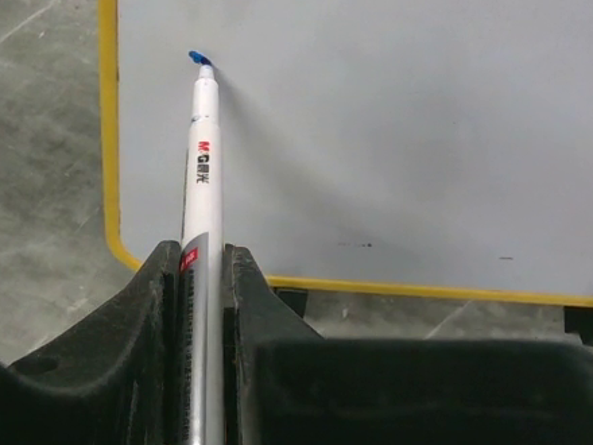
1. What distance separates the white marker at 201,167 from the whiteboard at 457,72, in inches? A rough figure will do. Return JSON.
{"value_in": 4}
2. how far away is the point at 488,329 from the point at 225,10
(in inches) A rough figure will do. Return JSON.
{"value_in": 9}
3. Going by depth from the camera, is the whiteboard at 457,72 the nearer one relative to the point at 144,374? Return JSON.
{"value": false}
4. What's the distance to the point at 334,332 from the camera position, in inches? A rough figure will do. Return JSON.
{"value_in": 12}
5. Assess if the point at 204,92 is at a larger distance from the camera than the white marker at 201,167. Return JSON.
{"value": true}
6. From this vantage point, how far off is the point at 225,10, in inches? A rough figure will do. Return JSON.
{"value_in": 7}
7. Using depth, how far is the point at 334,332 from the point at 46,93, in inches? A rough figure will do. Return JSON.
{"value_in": 8}
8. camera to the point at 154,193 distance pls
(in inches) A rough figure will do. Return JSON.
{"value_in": 9}
